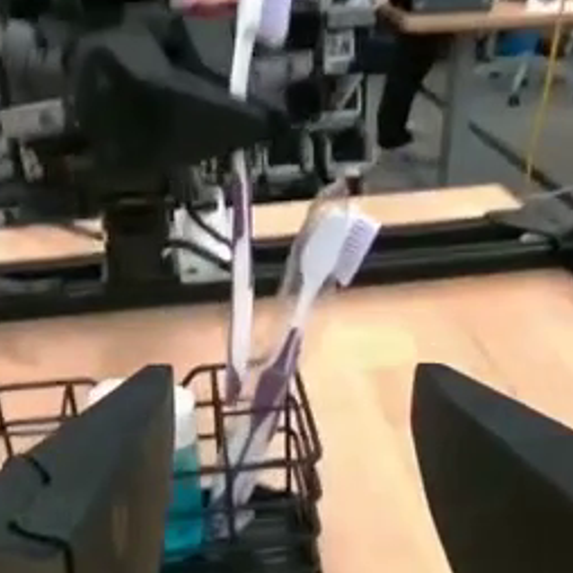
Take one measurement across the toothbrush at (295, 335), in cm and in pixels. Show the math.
True span ≈ 12.3 cm
Opposite edges: (236, 469), (351, 210)
Span in pixels = √((351 − 236)² + (469 − 210)²) = 283 px
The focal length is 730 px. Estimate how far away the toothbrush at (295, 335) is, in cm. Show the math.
Distance = focal length × true span ÷ span in pixels = 730 × 12.3 ÷ 283 = 31.7 cm
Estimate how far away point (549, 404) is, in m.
0.47
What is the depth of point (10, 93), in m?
0.28
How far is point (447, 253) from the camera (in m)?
0.62
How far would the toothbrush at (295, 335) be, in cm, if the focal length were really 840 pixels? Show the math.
Distance = focal length × true span ÷ span in pixels = 840 × 12.3 ÷ 283 = 36.5 cm
